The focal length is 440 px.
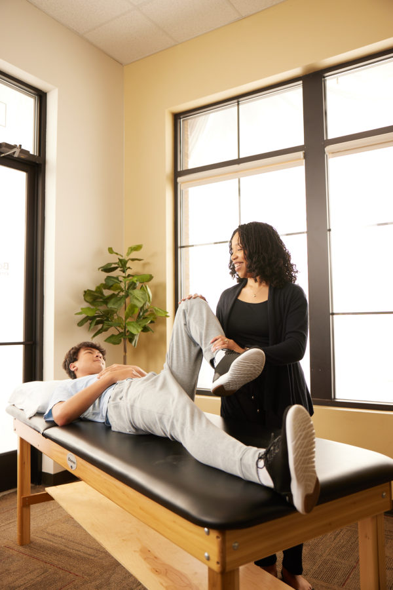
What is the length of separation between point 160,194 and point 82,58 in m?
1.19

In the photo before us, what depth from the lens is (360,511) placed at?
3.87 ft

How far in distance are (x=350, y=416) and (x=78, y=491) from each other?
5.07 feet

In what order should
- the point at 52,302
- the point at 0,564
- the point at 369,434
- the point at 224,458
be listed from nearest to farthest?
the point at 224,458
the point at 0,564
the point at 369,434
the point at 52,302

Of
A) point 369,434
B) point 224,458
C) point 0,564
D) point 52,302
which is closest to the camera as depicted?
point 224,458

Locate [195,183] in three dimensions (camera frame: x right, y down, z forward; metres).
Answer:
(-0.01, -0.86, 3.37)

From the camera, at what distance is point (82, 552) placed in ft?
6.50

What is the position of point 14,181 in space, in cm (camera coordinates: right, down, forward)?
(-126, -78, 303)

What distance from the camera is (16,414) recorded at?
2.12 meters

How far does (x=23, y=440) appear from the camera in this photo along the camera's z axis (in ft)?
7.06

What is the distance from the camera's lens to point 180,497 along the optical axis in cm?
101

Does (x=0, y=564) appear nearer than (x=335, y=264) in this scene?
Yes

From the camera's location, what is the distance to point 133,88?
363cm

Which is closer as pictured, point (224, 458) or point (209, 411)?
point (224, 458)

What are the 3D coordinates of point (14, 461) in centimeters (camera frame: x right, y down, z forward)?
(-119, 108, 285)

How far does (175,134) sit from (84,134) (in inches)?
27.9

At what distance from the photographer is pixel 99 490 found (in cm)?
137

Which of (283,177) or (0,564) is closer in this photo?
(0,564)

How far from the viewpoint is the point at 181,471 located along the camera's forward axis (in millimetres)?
1159

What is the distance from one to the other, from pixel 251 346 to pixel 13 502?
1842mm

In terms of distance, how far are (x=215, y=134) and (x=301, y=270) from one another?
1.29 metres

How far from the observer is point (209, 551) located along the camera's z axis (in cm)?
93

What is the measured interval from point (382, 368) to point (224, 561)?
202 centimetres
